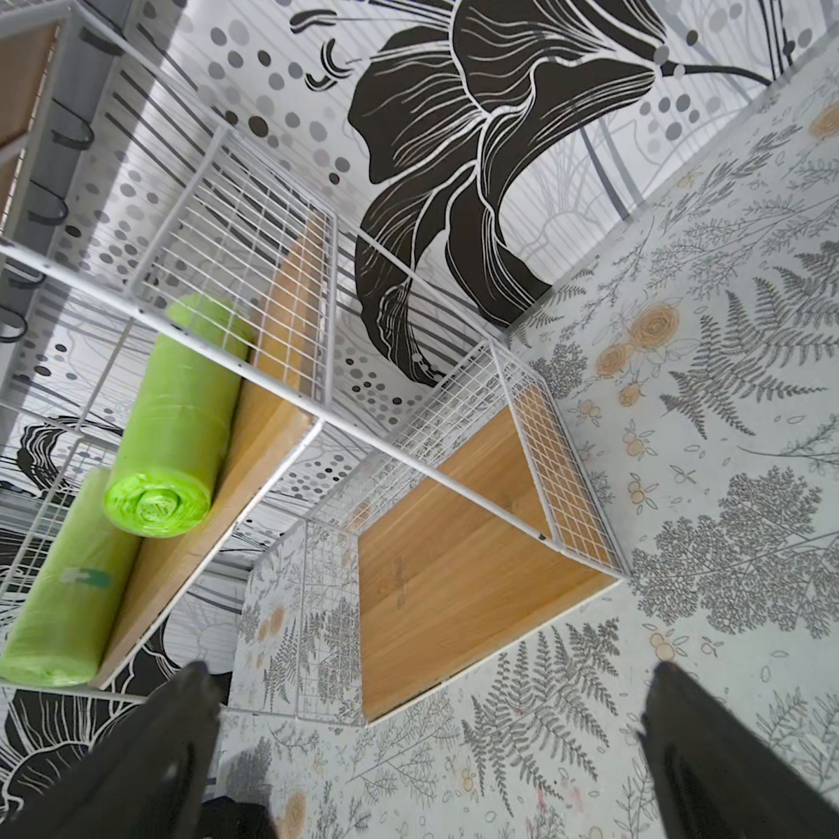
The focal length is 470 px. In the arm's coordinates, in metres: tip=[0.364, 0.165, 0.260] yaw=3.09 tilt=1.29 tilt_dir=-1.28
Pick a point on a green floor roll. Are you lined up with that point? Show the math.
Green floor roll: at (61, 627)
Where the gripper would land if it went straight down: (826, 769)
Gap right in the image: about -0.302 m
Gap up in the image: about 0.066 m
Image right, in the arm's axes = (cos(yaw), sin(yaw)) = (cos(3.09), sin(3.09)) = (-0.999, 0.052)
Image up, in the arm's axes = (-sin(yaw), cos(yaw)) = (-0.052, -0.999)
Move = gap right * image right + gap up * image up = -0.302 * (-0.999, 0.052) + 0.066 * (-0.052, -0.999) = (0.298, -0.082) m
Goal = tip + move = (0.364, 0.165) + (0.298, -0.082) = (0.662, 0.083) m
Length of the move = sqrt(0.298^2 + (-0.082)^2) = 0.309 m
Lined up (within 0.02 m)? 0.309 >= 0.02, so no
